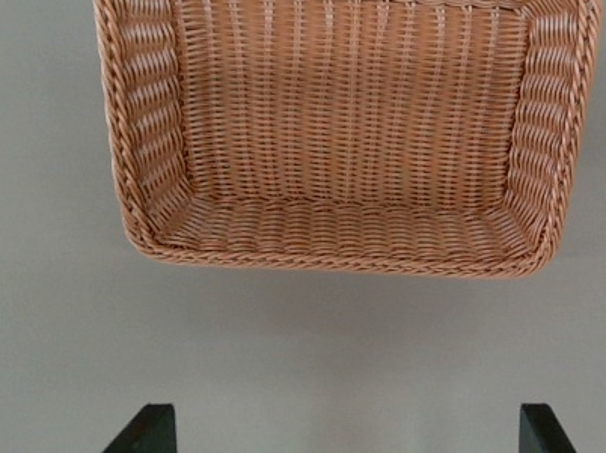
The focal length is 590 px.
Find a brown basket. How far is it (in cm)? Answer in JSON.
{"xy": [329, 106], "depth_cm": 47.5}
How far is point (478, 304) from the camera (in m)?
0.562
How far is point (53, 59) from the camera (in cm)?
45.6
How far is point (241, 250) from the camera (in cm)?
46.2
